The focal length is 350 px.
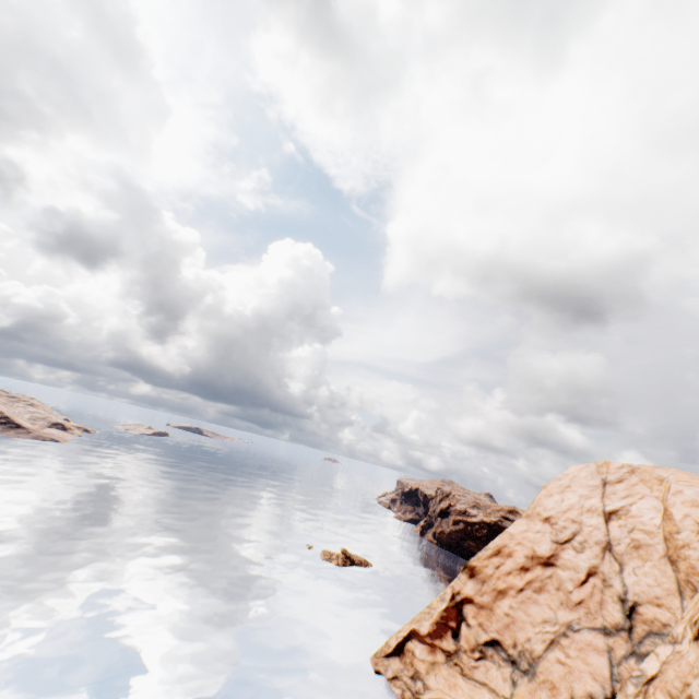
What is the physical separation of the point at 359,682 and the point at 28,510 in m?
57.1

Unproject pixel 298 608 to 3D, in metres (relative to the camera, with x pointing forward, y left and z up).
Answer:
(46.31, 6.73, -34.37)

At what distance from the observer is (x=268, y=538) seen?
7038 centimetres

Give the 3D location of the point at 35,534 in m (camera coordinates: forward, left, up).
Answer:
(48.84, 43.88, -25.87)

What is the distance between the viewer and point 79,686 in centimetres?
2688

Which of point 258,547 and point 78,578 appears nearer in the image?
point 78,578

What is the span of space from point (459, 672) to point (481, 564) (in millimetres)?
11632

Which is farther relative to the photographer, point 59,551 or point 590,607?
point 59,551

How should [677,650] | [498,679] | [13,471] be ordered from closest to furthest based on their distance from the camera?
[677,650] < [498,679] < [13,471]

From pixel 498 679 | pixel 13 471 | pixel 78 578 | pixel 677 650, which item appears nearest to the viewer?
pixel 677 650

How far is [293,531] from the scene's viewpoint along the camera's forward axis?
261 feet

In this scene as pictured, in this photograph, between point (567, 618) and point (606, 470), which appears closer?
point (567, 618)

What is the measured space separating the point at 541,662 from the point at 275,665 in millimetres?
25245

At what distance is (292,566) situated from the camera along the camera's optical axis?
59750mm

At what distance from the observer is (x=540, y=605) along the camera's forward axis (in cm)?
3656

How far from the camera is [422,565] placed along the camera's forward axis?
77.9 metres

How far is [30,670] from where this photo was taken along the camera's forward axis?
27.3 metres

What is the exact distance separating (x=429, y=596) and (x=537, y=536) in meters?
29.3

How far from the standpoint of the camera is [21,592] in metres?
36.0

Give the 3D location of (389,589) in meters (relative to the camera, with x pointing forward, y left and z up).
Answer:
(60.22, -6.87, -41.31)

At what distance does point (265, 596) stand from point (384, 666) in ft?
59.6

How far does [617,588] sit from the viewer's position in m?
32.0

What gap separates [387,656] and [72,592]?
34965 mm
